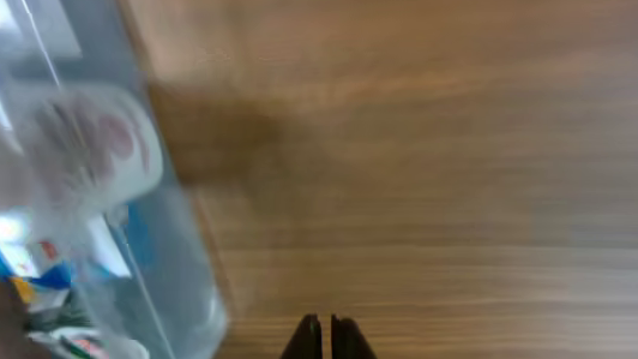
what depth is the container wall at x=185, y=276 at
(in cm) Number only.
Answer: 24.9
Could you work out the distance between the surface at x=204, y=48 and the container wall at x=185, y=276 in cm? Number only.
Answer: 13.9
How much distance lies between the surface at x=152, y=135 and the surface at x=247, y=61, point to point in cm? Number only.
Answer: 7.1
Find the distance between the surface at x=559, y=3 and the camera. (in cm) Number only.
Answer: 17.8
Distance of the surface at x=289, y=223 from the lens in cm? Number only.
Answer: 23.0
I'd like the distance from the camera to the surface at x=338, y=311. (in cm) Number only.
Answer: 23.9
please estimate depth for the surface at x=247, y=61
(in cm) Number only.
Answer: 21.1
i need the depth for the surface at x=66, y=23
(in cm) Number only.
Answer: 21.9
